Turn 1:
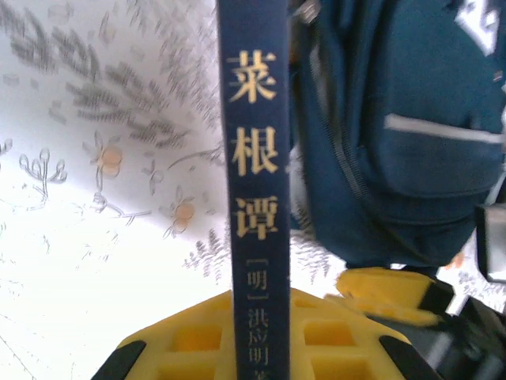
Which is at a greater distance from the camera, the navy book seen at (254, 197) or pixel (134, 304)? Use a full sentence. Between the navy book seen at (254, 197) and pixel (134, 304), the object deeper in the scene is pixel (134, 304).
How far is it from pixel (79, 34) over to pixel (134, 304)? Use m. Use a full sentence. Pixel (79, 34) and pixel (134, 304) sit about 0.160 meters from each other.
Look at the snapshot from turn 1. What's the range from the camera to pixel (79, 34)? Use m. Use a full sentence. Pixel (79, 34) appears at a camera distance of 0.160 meters.
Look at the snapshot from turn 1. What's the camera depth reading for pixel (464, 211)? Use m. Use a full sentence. The estimated depth of pixel (464, 211) from the camera is 0.325 meters.
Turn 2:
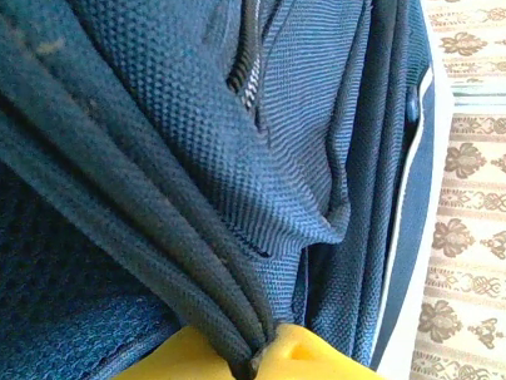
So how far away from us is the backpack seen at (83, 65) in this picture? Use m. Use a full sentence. The distance between the lens and the backpack seen at (83, 65) is 0.074 meters.
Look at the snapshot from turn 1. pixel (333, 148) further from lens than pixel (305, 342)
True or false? True.
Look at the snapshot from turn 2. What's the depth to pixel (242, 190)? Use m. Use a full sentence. The distance between the lens and pixel (242, 190) is 0.102 meters.
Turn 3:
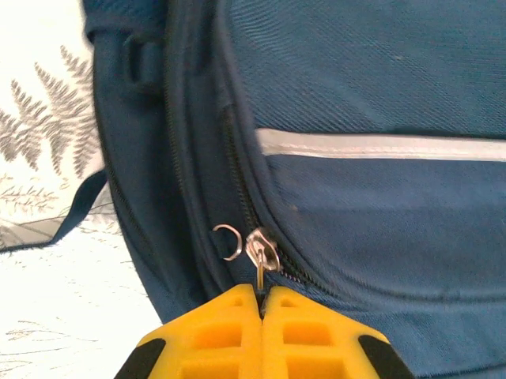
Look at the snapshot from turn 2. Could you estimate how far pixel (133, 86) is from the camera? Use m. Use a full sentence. Along the camera's viewing axis, pixel (133, 86) is 0.083 meters out.
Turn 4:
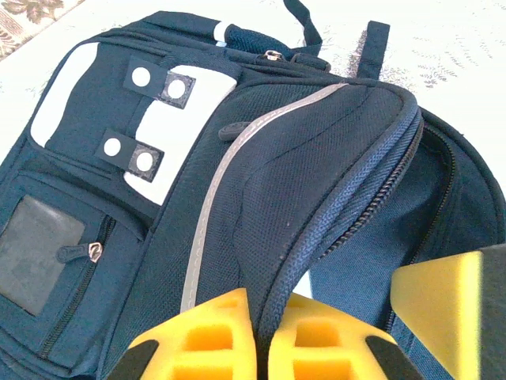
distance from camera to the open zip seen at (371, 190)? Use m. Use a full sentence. Along the camera's viewing axis, the open zip seen at (371, 190) is 0.084 meters out.
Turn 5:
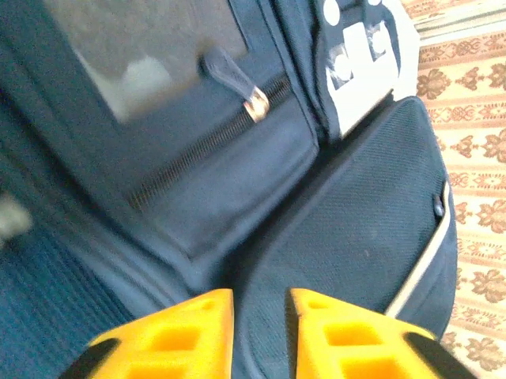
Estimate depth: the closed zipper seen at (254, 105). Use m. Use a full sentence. The camera sees the closed zipper seen at (254, 105) at a depth of 0.144 meters.
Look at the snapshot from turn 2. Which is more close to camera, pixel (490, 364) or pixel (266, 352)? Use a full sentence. Comparing pixel (490, 364) and pixel (266, 352), the smaller distance from the camera belongs to pixel (266, 352).
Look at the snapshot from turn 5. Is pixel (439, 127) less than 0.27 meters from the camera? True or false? False.
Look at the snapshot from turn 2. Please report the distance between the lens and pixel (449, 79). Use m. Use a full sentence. The estimated depth of pixel (449, 79) from the camera is 0.863 meters.
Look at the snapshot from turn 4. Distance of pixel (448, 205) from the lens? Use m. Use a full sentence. Pixel (448, 205) is at a depth of 0.186 meters.
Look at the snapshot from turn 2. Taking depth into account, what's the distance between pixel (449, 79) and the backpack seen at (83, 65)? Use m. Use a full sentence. Measured point to point, pixel (449, 79) and the backpack seen at (83, 65) are 0.889 meters apart.
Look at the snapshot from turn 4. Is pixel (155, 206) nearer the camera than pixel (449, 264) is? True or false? False.
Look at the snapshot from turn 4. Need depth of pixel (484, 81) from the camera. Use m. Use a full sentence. Along the camera's viewing axis, pixel (484, 81) is 0.330 meters out.
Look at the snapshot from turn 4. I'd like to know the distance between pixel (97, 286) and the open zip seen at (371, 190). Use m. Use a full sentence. The segment joining pixel (97, 286) and the open zip seen at (371, 190) has a length of 0.221 meters.
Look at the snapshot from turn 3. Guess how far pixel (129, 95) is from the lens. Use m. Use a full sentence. The z-distance from the camera to pixel (129, 95) is 0.181 meters.
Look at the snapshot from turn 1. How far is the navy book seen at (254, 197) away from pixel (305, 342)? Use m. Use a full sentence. The vector from the navy book seen at (254, 197) to pixel (305, 342) has a length of 0.035 meters.
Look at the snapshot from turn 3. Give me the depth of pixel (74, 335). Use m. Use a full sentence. The range from the camera to pixel (74, 335) is 0.180 meters.
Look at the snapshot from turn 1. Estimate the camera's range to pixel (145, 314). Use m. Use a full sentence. The distance between the lens and pixel (145, 314) is 0.202 meters.
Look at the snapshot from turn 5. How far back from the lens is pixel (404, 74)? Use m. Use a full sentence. Seen from the camera, pixel (404, 74) lies at a depth of 0.589 meters.
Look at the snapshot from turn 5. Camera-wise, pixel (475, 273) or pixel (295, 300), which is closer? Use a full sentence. Of pixel (475, 273) and pixel (295, 300), the lower depth value goes to pixel (295, 300).
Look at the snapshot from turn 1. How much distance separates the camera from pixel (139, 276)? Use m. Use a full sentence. The depth of pixel (139, 276) is 0.196 meters.
